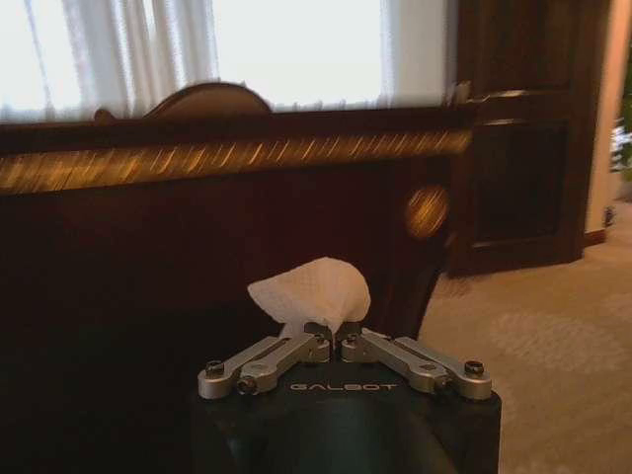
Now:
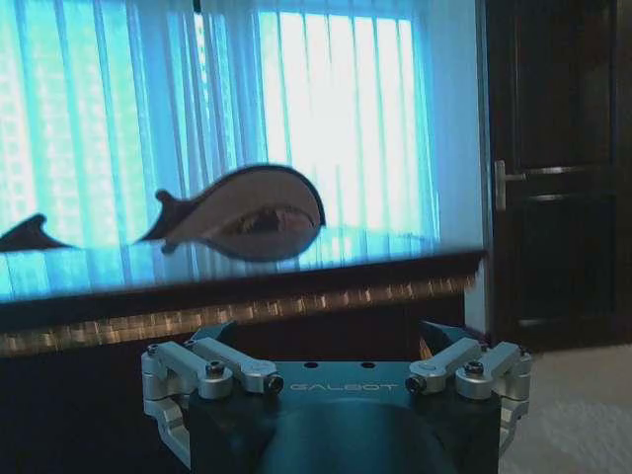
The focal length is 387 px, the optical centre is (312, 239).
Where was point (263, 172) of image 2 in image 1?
[215, 91]
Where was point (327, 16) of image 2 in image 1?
out of view
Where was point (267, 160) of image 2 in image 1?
[220, 81]
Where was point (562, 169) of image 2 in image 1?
[521, 92]
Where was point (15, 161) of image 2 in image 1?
out of view
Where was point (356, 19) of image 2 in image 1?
out of view
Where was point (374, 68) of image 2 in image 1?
out of view
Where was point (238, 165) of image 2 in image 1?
[189, 85]
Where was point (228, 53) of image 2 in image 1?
out of view
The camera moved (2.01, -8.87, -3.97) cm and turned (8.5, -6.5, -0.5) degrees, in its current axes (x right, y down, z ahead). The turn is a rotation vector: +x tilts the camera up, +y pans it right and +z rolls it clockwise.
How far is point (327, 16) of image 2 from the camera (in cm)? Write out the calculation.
Same point in image 1: out of view, so can't triangulate
Depth ≈ 262.8 cm
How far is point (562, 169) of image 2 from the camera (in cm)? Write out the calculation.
Same point in image 1: (521, 92)
Lens distortion: small
With the camera's turn undone = (521, 92) rotated by (-8.5, 6.5, 0.5) degrees = (571, 149)
Disparity in y = 149 − 169 = -20 px
Pixels from centre = 149 − 239 = -90 px
Depth = (focal length × move down − pixels from centre × move ahead) ÷ disparity = (387 × (-8.87) − (-90) × (-3.97)) ÷ (-20) = (-3432.69 − 357.3) ÷ (-20) = -3789.99 ÷ (-20) = 189.5 cm
